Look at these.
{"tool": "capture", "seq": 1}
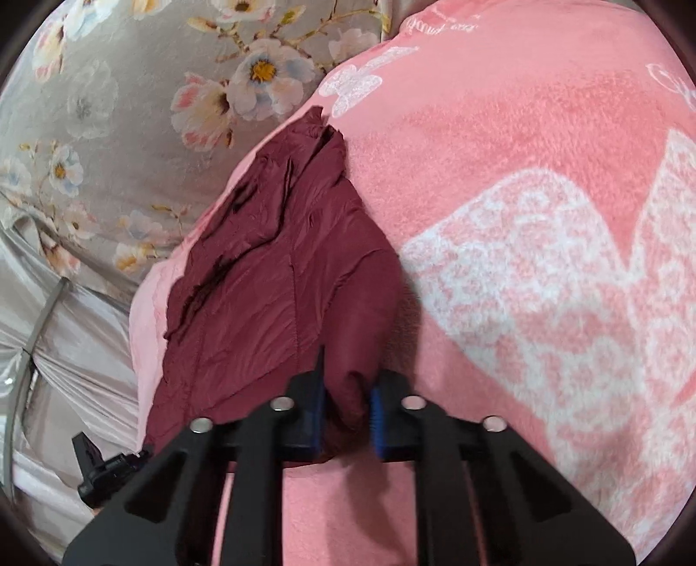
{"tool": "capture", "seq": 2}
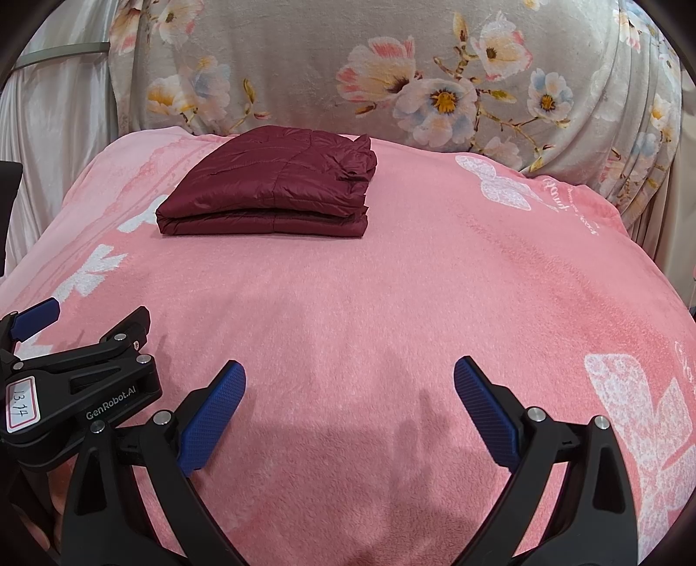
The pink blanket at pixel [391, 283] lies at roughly 22 cm from the camera.
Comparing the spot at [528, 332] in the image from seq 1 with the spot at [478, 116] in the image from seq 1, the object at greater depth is the spot at [478, 116] in the image from seq 1.
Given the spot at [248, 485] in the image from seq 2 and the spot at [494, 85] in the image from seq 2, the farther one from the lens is the spot at [494, 85] in the image from seq 2.
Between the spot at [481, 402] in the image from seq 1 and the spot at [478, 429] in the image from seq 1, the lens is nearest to the spot at [478, 429] in the image from seq 1.
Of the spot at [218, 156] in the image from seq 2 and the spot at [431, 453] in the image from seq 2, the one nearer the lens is the spot at [431, 453] in the image from seq 2.
